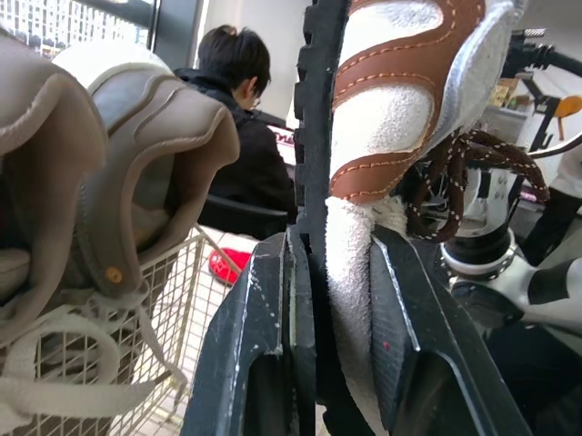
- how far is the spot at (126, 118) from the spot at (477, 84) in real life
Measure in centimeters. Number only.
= 16
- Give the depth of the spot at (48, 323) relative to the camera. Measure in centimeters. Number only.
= 14
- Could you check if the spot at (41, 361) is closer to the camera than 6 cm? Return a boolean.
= false
